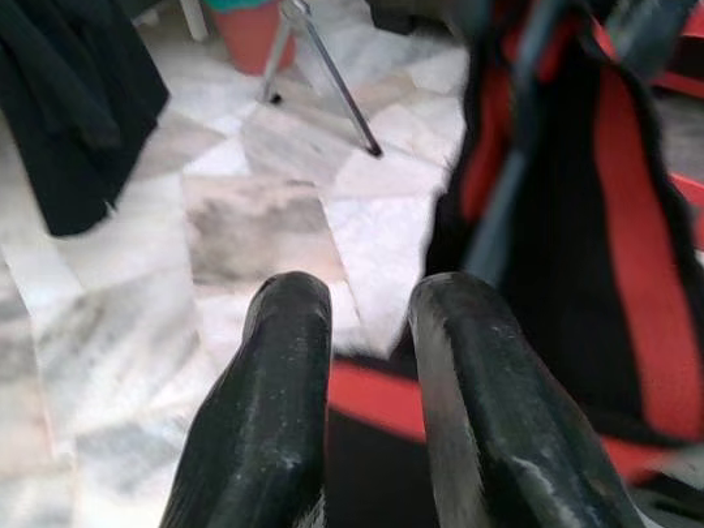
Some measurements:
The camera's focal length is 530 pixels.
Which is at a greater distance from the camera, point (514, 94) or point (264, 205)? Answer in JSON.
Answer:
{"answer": "point (264, 205)"}
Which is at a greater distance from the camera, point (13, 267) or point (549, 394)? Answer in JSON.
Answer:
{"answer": "point (13, 267)"}
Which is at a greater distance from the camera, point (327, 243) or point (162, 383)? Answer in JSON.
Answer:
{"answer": "point (327, 243)"}
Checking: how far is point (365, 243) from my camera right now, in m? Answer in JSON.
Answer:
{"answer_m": 1.151}
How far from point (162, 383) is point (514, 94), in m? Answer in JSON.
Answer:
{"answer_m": 0.946}
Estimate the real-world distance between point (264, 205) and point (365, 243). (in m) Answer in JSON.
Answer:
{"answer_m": 0.264}
